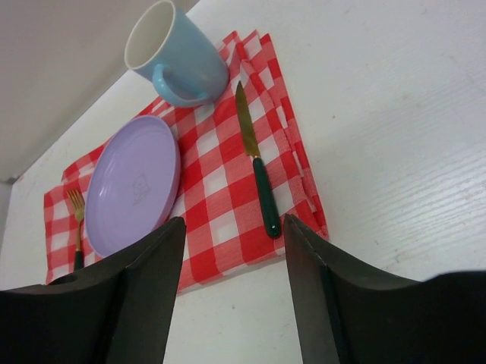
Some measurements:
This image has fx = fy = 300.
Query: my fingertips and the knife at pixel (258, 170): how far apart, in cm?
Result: 14.3
